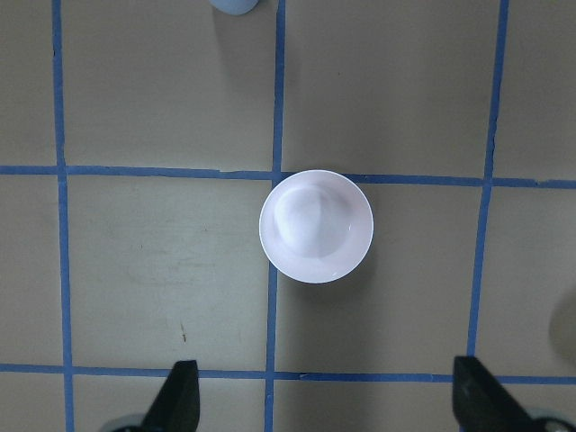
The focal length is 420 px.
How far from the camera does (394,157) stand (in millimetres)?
471

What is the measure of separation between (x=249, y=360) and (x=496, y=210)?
338 millimetres

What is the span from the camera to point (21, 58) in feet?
1.480

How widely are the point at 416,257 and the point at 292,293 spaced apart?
0.150 m

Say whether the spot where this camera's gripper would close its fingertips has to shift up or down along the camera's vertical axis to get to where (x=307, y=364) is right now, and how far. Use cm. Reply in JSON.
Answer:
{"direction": "down", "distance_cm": 11.8}

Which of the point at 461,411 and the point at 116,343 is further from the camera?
the point at 116,343

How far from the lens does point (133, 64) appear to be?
454 mm

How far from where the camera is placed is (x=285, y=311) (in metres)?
0.492

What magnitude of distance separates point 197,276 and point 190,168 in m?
0.125

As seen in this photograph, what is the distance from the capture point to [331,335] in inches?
19.55

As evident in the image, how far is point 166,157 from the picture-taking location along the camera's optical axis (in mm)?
467

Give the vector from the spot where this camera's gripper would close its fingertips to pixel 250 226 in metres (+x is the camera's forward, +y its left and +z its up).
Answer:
(0.318, 0.058, 0.048)

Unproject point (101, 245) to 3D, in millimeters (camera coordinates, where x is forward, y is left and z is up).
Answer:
(479, 217, -32)

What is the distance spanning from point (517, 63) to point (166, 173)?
0.407m

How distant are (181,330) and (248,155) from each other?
221 mm

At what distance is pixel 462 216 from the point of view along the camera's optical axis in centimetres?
48.0

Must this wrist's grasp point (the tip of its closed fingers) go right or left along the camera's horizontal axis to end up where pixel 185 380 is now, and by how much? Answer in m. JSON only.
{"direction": "left", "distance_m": 0.045}

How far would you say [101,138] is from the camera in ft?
1.521

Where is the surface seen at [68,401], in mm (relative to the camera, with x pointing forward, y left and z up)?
(503, 268, -223)

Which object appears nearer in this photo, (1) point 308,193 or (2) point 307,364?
(1) point 308,193

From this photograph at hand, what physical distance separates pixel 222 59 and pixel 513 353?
0.482 m

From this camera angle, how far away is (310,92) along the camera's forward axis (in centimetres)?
46.0

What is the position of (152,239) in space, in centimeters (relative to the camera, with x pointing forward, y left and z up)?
(47.9, 15.8, -2.5)

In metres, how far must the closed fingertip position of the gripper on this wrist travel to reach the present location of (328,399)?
0.385
